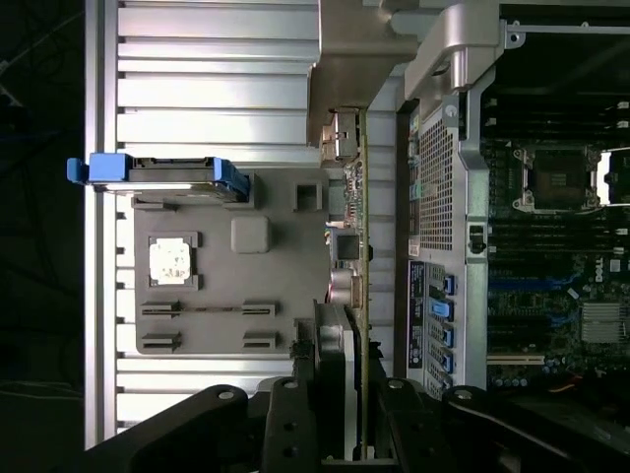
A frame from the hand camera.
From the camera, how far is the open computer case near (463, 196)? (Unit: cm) Roughly 27.9 centimetres.
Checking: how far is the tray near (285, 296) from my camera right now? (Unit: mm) The depth is 440 millimetres.
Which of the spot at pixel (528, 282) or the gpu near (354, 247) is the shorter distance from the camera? The gpu near (354, 247), it seems.
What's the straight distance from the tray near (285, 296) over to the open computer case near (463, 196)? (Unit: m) That's roughly 0.233 metres.
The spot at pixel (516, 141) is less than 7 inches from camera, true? No.
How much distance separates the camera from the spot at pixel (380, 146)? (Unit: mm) Estimated at 442 millimetres.
